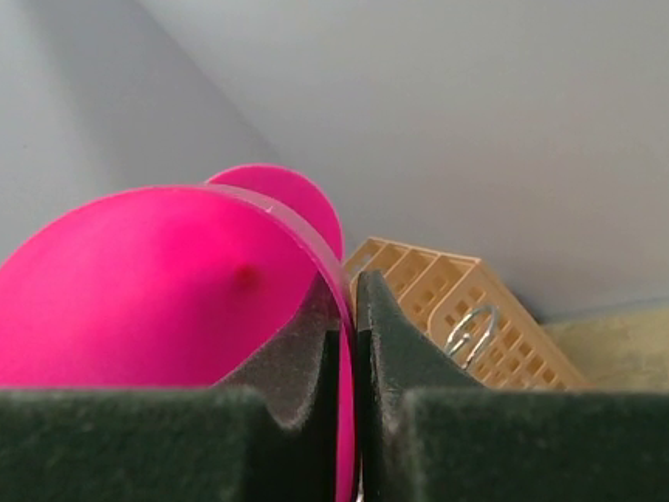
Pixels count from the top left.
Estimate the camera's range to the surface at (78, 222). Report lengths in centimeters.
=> 15 centimeters, roughly.
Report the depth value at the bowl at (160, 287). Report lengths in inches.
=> I'd estimate 6 inches.
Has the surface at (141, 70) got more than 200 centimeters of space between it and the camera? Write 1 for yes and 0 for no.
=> 0
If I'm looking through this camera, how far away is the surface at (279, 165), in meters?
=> It's about 1.04 meters away.
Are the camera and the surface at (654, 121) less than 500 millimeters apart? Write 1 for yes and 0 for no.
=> 0
